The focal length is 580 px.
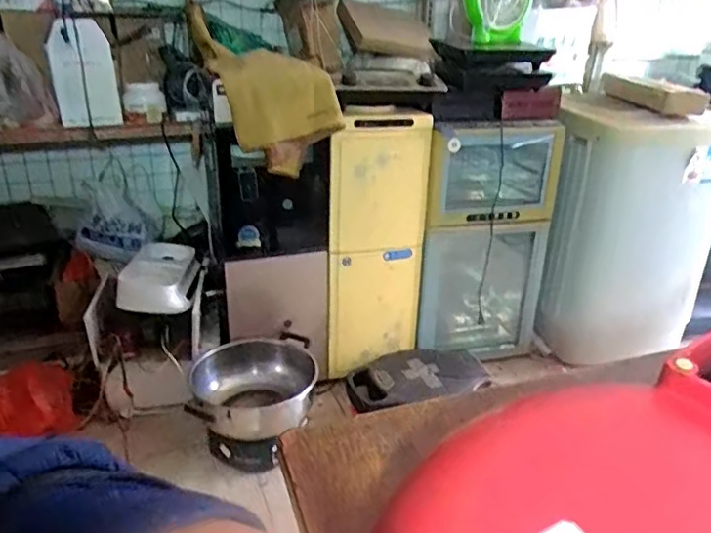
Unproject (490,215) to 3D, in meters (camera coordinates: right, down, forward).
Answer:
(0.421, -0.160, 1.807)

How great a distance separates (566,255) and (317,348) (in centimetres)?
87.3

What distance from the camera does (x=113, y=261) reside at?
6.704 ft

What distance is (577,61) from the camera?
241.1 cm

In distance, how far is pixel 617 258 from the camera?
1.91 m

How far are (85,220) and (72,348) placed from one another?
1.519 feet

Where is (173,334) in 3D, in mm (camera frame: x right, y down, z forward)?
(-529, 197, 1685)

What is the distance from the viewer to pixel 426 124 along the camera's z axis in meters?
1.60

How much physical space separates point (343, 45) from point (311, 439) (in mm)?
1860

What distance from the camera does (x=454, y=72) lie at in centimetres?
164.4

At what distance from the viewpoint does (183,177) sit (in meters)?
2.08

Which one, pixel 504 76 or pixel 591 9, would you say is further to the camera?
pixel 591 9

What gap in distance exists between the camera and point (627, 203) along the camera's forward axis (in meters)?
1.82

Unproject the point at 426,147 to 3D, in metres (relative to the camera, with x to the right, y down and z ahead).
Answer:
(0.198, -0.332, 1.625)

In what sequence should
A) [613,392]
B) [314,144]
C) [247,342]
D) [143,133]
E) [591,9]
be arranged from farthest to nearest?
[591,9]
[143,133]
[247,342]
[314,144]
[613,392]

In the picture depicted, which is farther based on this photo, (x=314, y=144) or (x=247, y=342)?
(x=247, y=342)

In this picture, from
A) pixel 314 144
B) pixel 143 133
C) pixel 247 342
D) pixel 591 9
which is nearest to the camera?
pixel 314 144

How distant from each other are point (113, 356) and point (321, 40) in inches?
47.61

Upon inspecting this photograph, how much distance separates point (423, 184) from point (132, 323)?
0.93 m

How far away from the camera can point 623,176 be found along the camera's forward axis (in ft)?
5.81

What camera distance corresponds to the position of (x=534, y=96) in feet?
5.61

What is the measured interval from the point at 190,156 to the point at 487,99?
42.38 inches

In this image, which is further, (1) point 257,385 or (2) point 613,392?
(1) point 257,385
